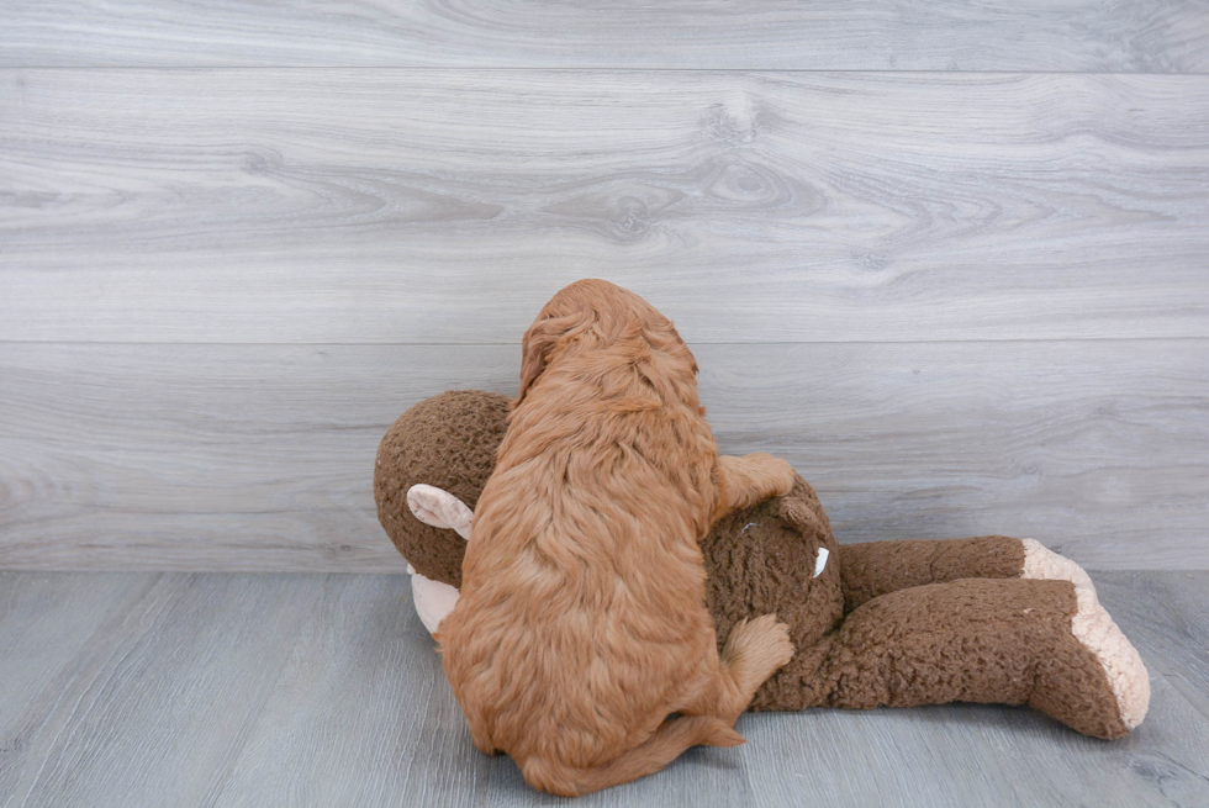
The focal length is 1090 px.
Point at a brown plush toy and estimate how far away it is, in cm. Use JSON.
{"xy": [812, 587], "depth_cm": 75.0}
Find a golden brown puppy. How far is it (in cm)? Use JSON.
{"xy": [603, 558], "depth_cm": 63.1}
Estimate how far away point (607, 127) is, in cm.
82.4
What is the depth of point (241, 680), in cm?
78.1
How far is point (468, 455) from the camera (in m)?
0.740
